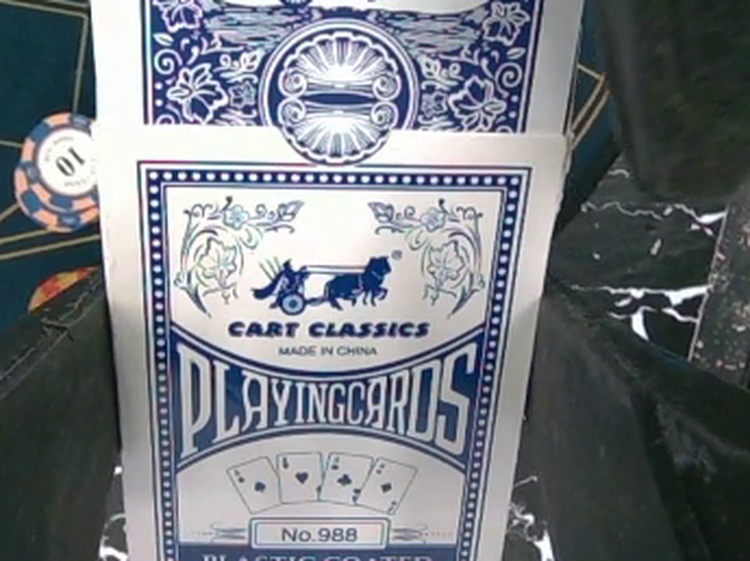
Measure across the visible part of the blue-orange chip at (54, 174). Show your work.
Real size ≈ 4.7 cm
Edges: (48, 119), (60, 229)
Size in pixels = √((60 - 48)² + (229 - 119)²) = 111 px
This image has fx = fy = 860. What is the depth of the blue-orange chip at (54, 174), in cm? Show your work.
Distance from the camera = focal length · real size / size in pixels = 860 · 4.7 / 111 = 36.4 cm
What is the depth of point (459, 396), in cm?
13.3
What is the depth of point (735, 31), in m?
0.080
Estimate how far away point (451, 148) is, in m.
0.117
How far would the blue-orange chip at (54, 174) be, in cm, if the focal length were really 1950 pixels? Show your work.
Distance from the camera = focal length · real size / size in pixels = 1950 · 4.7 / 111 = 82.6 cm
